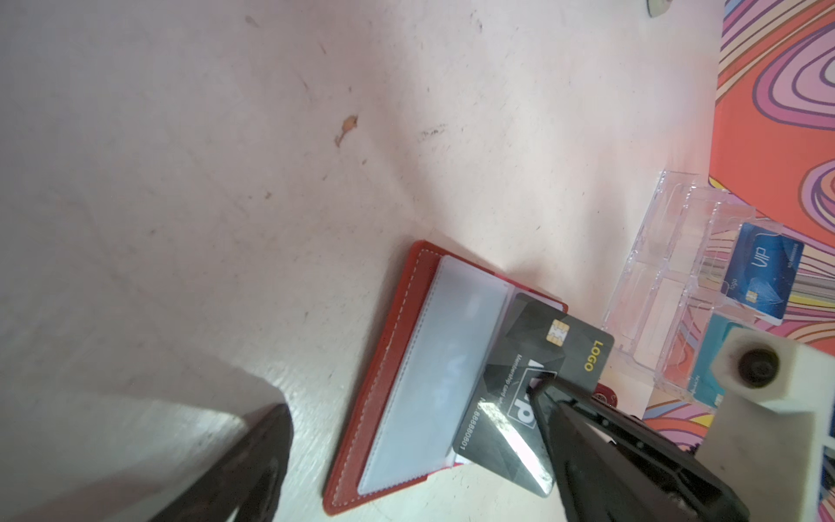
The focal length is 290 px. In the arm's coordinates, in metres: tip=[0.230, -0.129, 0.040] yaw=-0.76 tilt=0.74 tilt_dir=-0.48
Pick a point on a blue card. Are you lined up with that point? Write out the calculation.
Blue card: at (763, 270)
Where the gripper would land if it went straight down: (379, 383)
Offset right in the image ≈ 0.411 m
Offset up in the image ≈ -0.025 m, ignoring height (the point only appears above the landing spot because of the viewpoint)
Image right, in the arm's axes = (cos(yaw), sin(yaw)) = (cos(-0.76), sin(-0.76)) = (0.725, -0.689)
Image up, in the arm's axes = (-sin(yaw), cos(yaw)) = (0.689, 0.725)
Move = offset right × image right + offset up × image up = 0.411 × (0.725, -0.689) + (-0.025) × (0.689, 0.725) = (0.281, -0.301) m
Goal = tip + move = (0.230, -0.129) + (0.281, -0.301) = (0.511, -0.430) m
Length of the move = √(0.281² + (-0.301)²) = 0.412 m
Lined up (within 0.02 m)? 0.412 ≥ 0.02, so no
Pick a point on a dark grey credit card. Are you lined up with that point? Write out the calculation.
Dark grey credit card: at (555, 343)
Where the gripper would land if it went straight down: (379, 383)
Offset right in the image ≈ 0.090 m
Offset up in the image ≈ -0.009 m, ignoring height (the point only appears above the landing spot because of the viewpoint)
Image right, in the arm's axes = (cos(yaw), sin(yaw)) = (cos(-0.76), sin(-0.76)) = (0.725, -0.689)
Image up, in the arm's axes = (-sin(yaw), cos(yaw)) = (0.689, 0.725)
Move = offset right × image right + offset up × image up = 0.090 × (0.725, -0.689) + (-0.009) × (0.689, 0.725) = (0.059, -0.069) m
Goal = tip + move = (0.230, -0.129) + (0.059, -0.069) = (0.289, -0.198) m
Length of the move = √(0.059² + (-0.069)²) = 0.091 m
Lined up (within 0.02 m)? 0.091 ≥ 0.02, so no
